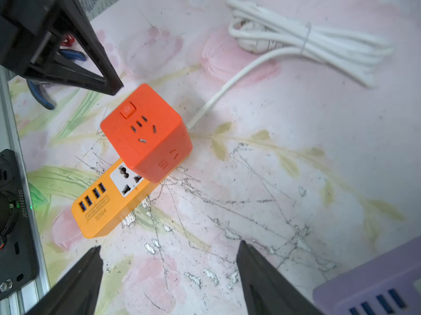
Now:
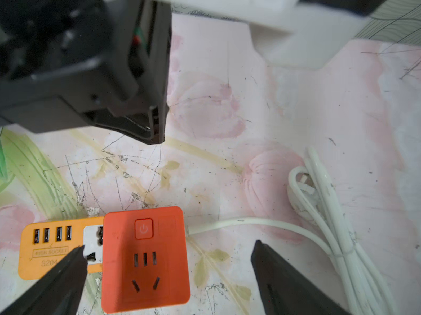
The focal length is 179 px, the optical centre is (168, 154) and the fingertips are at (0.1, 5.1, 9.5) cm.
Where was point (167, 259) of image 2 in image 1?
[154, 113]
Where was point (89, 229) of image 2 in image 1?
[114, 173]
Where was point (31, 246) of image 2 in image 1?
[83, 214]
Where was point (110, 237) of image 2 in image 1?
[110, 131]
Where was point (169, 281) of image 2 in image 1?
[162, 122]
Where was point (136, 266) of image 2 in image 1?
[135, 131]
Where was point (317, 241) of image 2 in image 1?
[282, 51]
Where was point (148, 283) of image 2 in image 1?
[149, 133]
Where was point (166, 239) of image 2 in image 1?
[146, 103]
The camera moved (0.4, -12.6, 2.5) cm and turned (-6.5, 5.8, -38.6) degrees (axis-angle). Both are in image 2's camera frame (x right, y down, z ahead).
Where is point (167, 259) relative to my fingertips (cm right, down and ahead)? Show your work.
In image 1: (154, 113)
Lens distortion: small
With the camera's turn undone = (154, 113) rotated by (6.5, -5.8, 38.6) degrees = (173, 86)
Parallax in y = 86 - 259 = -173 px
Pixels from centre = 86 - 154 = -68 px
Depth = (focal length × move down - pixels from centre × move ahead) / parallax = (179 × (-12.6) - (-68) × 2.5) / (-173) = (-2255.4 - (-170)) / (-173) = -2085.4 / (-173) = 12.1 cm
Right of the camera ≈ 0.0 cm
Down from the camera ≈ 6.6 cm
Offset = (right, down, depth) - fingertips = (0.0, 6.6, 12.1) - (0.1, 5.1, 9.5) = (-0.1, 1.5, 2.6) cm
Is that point where the fingertips would close? no
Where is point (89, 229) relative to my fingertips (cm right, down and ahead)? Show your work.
In image 1: (114, 173)
Lens distortion: small
With the camera's turn undone = (114, 173) rotated by (6.5, -5.8, 38.6) degrees = (101, 109)
Parallax in y = 109 - 229 = -120 px
Pixels from centre = 109 - 154 = -45 px
Depth = (focal length × move down - pixels from centre × move ahead) / parallax = (179 × (-12.6) - (-45) × 2.5) / (-120) = (-2255.4 - (-112.5)) / (-120) = -2142.9 / (-120) = 17.9 cm
Right of the camera ≈ -7.9 cm
Down from the camera ≈ 7.0 cm
Offset = (right, down, depth) - fingertips = (-7.9, 7.0, 17.9) - (0.1, 5.1, 9.5) = (-8.0, 1.9, 8.4) cm
Is that point where the fingertips would close? no
